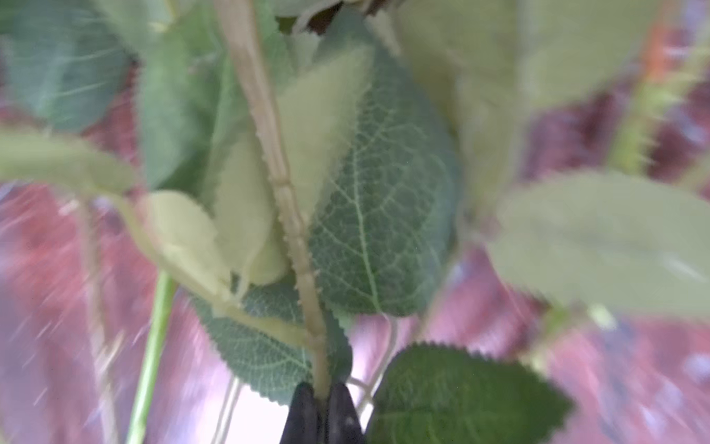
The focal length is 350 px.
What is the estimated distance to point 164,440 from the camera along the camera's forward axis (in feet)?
0.414

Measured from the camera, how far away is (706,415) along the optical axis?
129 millimetres

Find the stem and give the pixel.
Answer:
(290, 212)

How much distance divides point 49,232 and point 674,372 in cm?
20.9

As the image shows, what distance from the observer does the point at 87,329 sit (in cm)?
11.7

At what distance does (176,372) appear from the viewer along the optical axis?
4.77 inches

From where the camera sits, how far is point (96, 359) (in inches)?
4.70

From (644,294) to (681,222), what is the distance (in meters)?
0.015

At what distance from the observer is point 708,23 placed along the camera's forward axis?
0.106m

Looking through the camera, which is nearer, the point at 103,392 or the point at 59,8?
the point at 59,8

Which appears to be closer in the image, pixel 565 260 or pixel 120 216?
pixel 565 260

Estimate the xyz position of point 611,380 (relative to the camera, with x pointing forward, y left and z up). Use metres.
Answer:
(0.126, -0.081, -0.047)

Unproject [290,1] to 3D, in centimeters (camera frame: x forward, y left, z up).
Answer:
(8.0, 1.6, 4.9)

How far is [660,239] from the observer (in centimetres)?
7.7

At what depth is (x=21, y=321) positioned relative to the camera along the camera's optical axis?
0.380ft

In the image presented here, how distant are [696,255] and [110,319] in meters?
0.158

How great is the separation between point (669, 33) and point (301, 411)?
5.38 inches
